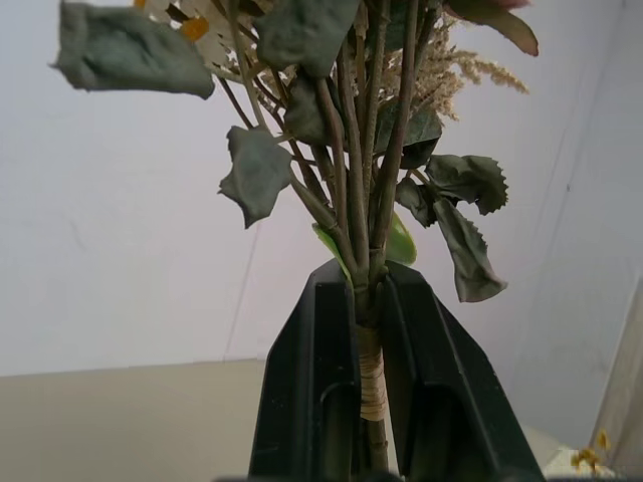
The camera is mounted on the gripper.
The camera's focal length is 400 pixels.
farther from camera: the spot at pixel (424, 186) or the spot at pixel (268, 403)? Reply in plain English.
Of the spot at pixel (424, 186) and the spot at pixel (268, 403), the one sitting further away is the spot at pixel (424, 186).
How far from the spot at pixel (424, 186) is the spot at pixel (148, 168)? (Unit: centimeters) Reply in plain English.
From the spot at pixel (148, 168) to the spot at pixel (424, 186) it is 45.0 centimetres.
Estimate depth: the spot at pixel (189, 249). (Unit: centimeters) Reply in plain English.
The spot at pixel (189, 249) lies at roughly 54.8 centimetres from the camera.
